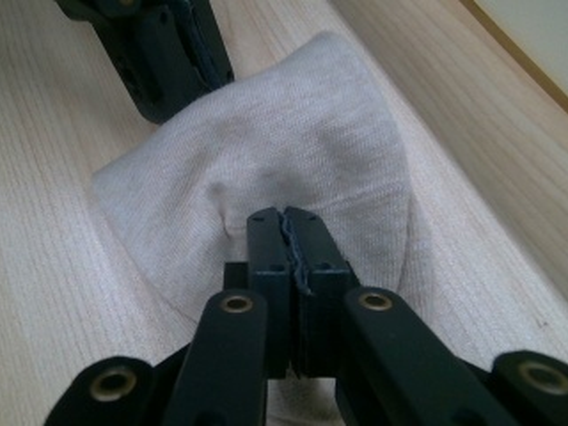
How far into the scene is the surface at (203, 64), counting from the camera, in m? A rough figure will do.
0.11 m
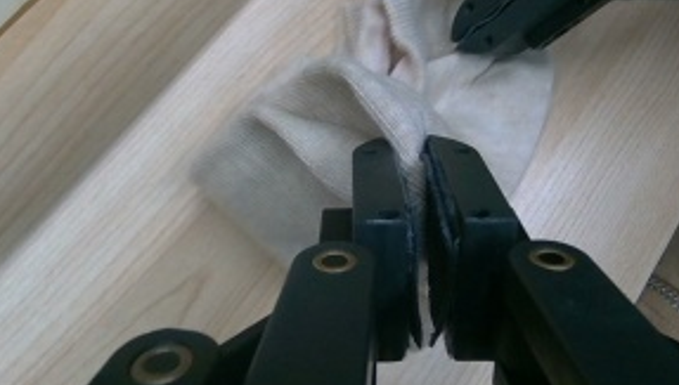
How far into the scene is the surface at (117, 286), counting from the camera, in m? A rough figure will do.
0.15 m
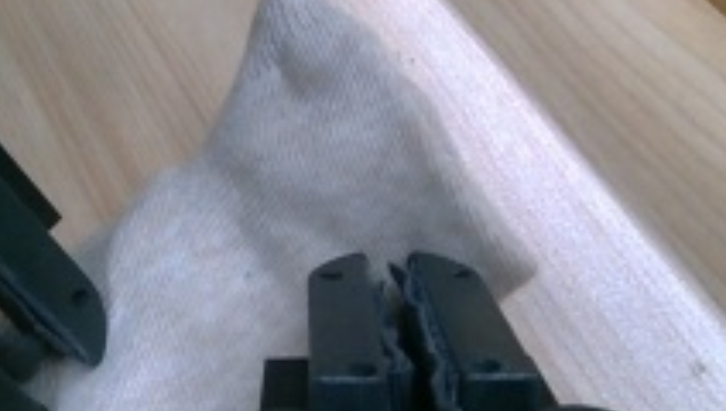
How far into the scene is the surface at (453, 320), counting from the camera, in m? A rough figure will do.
0.08 m
